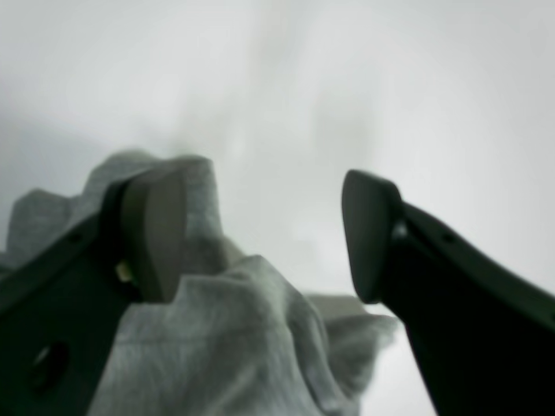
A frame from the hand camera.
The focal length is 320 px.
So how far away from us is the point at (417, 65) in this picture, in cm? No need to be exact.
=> 28
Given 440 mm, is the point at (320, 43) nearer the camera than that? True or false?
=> True.
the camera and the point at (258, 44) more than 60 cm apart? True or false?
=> False.
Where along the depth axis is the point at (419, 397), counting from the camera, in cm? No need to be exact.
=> 24
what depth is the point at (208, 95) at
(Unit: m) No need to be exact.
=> 0.24
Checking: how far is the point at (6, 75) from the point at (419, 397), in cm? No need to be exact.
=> 38
